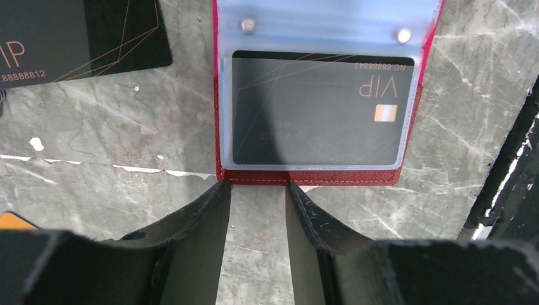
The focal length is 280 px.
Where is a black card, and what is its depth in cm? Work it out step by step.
Pixel: (320, 103)
Opposite edges: (233, 107), (405, 113)
Size in the image = sqrt((405 - 233)**2 + (113 - 107)**2) = 172 px
Physical size ~ 8.5 cm
Depth = focal length * physical size / size in the image = 280 * 8.5 / 172 = 13.8 cm
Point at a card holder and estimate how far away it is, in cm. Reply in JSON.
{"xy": [317, 76], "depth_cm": 12.7}
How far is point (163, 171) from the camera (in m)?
0.149
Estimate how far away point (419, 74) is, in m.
0.136
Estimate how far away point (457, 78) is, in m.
0.142
